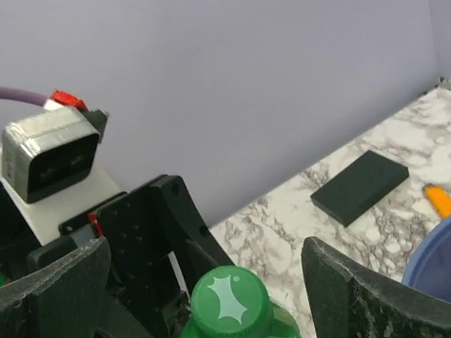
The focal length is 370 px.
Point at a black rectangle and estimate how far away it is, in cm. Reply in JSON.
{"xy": [352, 193], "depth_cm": 70.4}
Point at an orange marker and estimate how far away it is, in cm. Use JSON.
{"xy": [441, 200], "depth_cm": 61.4}
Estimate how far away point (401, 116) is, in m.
0.83
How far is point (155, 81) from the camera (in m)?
0.70
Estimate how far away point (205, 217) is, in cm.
89.8
